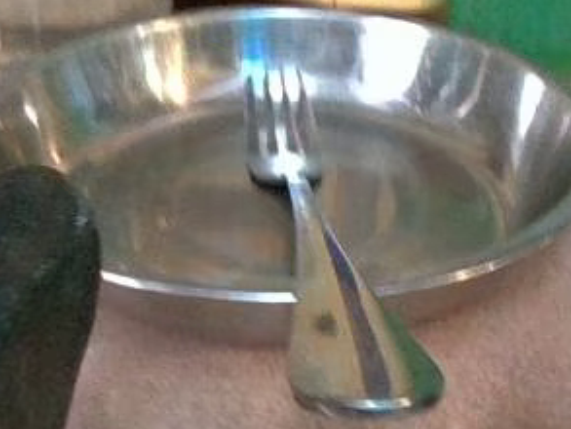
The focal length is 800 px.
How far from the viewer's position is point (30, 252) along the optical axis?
0.08m

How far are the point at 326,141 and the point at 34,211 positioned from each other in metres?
0.17

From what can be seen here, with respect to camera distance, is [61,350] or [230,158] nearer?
[61,350]

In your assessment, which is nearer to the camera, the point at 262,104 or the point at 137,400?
the point at 137,400

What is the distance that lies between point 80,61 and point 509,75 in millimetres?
130

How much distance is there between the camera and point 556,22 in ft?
0.94

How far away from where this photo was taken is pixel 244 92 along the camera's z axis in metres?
0.26

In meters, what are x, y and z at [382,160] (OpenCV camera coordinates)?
(0.030, -0.017, 0.243)

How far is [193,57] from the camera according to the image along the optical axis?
0.26 meters

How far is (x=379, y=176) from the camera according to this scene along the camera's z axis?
0.24m

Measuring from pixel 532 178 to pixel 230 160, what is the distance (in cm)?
9.0

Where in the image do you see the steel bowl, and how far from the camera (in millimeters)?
(193,186), 233 millimeters

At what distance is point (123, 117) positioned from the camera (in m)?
0.25

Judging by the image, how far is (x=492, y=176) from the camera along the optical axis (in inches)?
9.08

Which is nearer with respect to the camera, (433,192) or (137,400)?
(137,400)

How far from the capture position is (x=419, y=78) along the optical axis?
259 millimetres

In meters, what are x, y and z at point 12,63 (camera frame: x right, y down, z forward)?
(-0.095, -0.053, 0.274)

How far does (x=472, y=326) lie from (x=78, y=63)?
140mm

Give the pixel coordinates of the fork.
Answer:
(322, 246)
